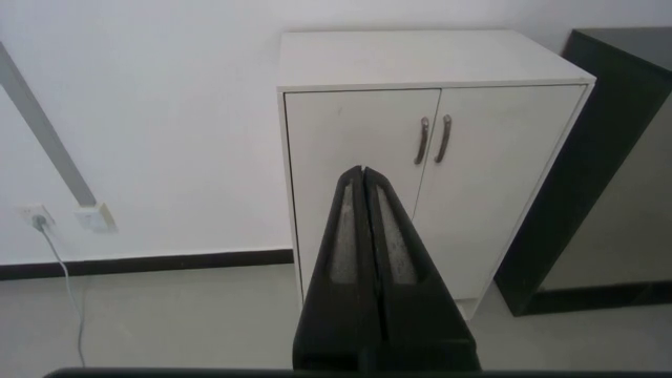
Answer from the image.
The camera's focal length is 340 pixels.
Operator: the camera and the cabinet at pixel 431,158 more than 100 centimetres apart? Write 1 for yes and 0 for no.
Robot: 0
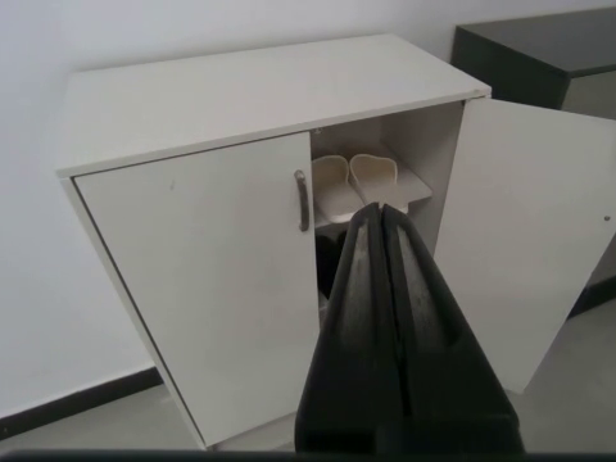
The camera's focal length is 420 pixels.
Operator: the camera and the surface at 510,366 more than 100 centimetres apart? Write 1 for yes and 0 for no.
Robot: 0
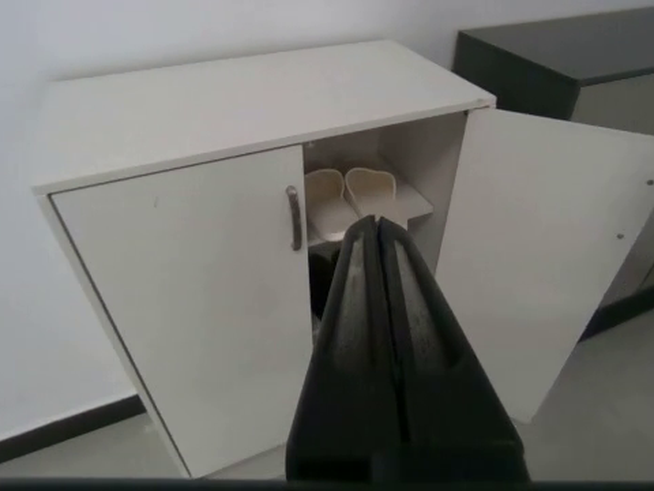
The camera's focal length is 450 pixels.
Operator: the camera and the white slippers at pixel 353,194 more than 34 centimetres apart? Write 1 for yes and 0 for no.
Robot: 1
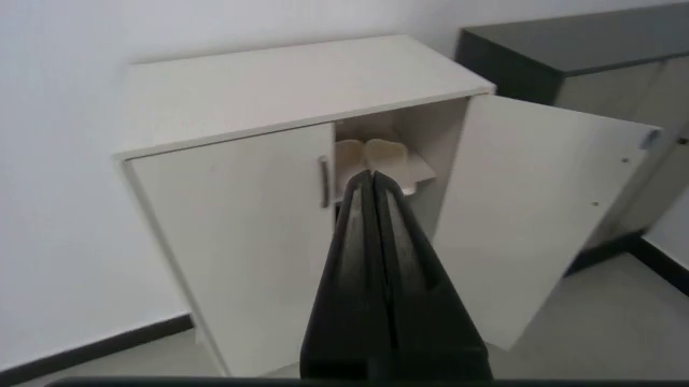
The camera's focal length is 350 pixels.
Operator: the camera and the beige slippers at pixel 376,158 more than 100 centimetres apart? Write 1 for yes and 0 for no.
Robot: 0
